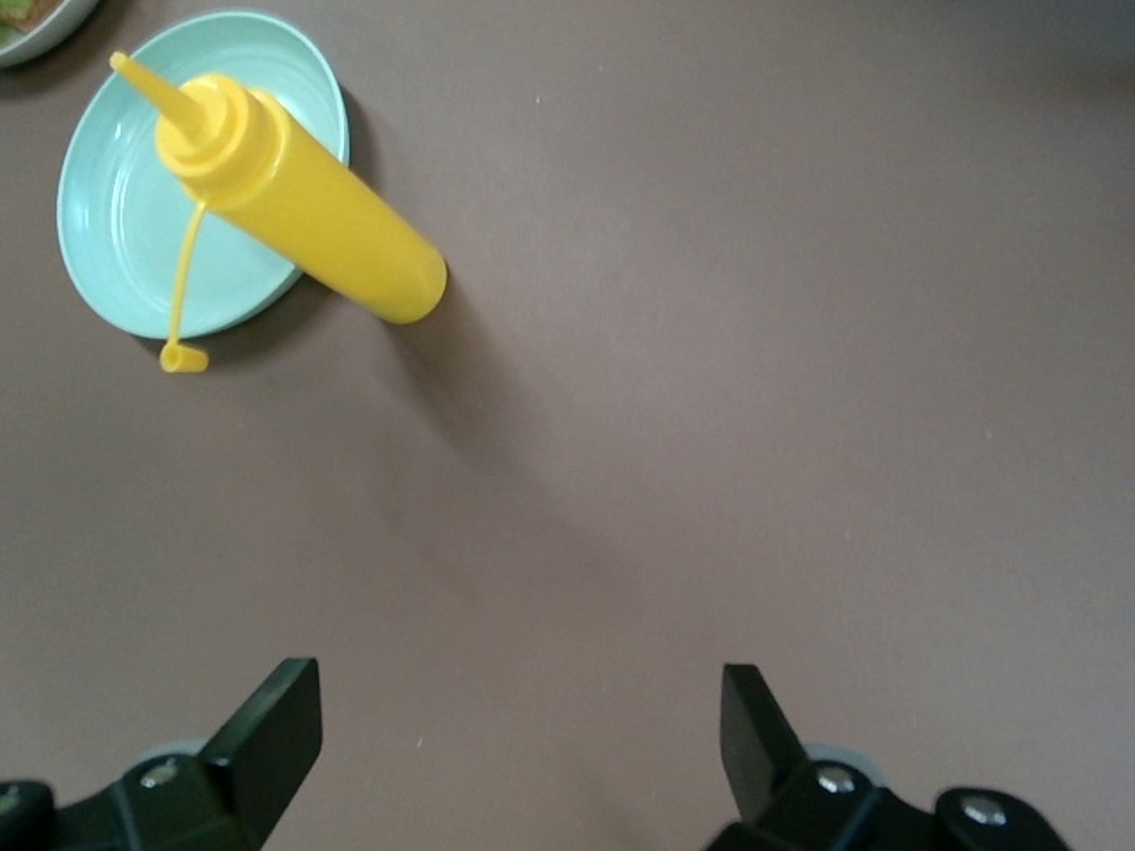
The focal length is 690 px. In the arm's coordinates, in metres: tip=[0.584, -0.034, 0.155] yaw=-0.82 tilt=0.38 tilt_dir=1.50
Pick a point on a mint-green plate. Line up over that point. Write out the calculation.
Mint-green plate: pixel (125, 211)
Spot straight below the gripper: (634, 610)
Error right in the picture ≈ -0.310 m
Error up in the picture ≈ 0.235 m
Picture right, in the arm's axes = (cos(yaw), sin(yaw)) = (cos(-0.82), sin(-0.82)) = (0.682, -0.731)
Picture up, in the arm's axes = (-sin(yaw), cos(yaw)) = (0.731, 0.682)
Move = error right · picture right + error up · picture up = -0.310 · (0.682, -0.731) + 0.235 · (0.731, 0.682) = (-0.040, 0.387) m
Target = tip + move = (0.584, -0.034) + (-0.040, 0.387) = (0.544, 0.353) m
Length of the move = √((-0.040)² + 0.387²) = 0.389 m
Lined up already (within 0.02 m)? 0.389 ≥ 0.02, so no
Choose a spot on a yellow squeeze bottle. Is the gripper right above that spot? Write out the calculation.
Yellow squeeze bottle: pixel (245, 160)
Spot straight below the gripper: (634, 610)
Error right in the picture ≈ -0.104 m
Error up in the picture ≈ 0.160 m
Picture right, in the arm's axes = (cos(yaw), sin(yaw)) = (cos(-0.82), sin(-0.82)) = (0.682, -0.731)
Picture up, in the arm's axes = (-sin(yaw), cos(yaw)) = (0.731, 0.682)
Move = error right · picture right + error up · picture up = -0.104 · (0.682, -0.731) + 0.160 · (0.731, 0.682) = (0.046, 0.185) m
Target = tip + move = (0.584, -0.034) + (0.046, 0.185) = (0.630, 0.151) m
Length of the move = √(0.046² + 0.185²) = 0.191 m
Lined up (within 0.02 m)? 0.191 ≥ 0.02, so no
